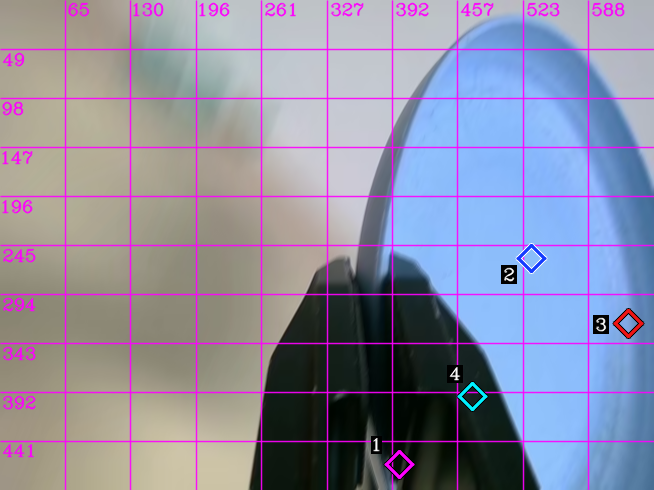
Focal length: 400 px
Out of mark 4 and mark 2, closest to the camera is mark 4.
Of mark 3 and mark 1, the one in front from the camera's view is mark 1.
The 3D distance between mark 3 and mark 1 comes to 18 cm.
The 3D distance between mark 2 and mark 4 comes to 12 cm.
